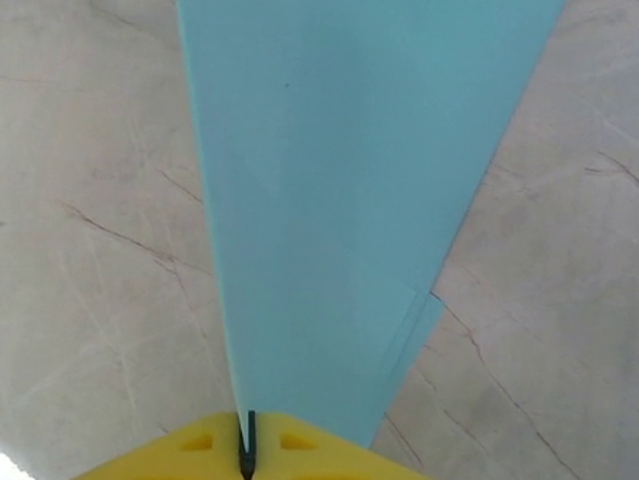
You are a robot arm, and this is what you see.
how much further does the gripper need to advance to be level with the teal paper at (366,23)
7.1 cm
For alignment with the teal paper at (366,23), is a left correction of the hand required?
No
